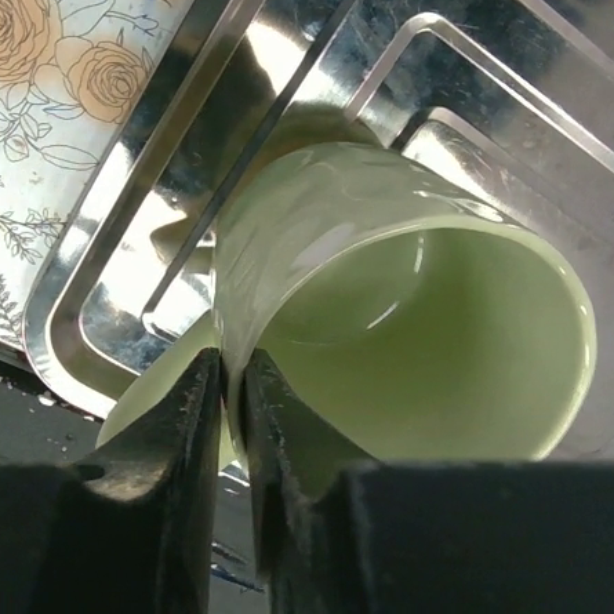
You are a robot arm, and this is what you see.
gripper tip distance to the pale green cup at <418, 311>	9cm
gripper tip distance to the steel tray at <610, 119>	17cm
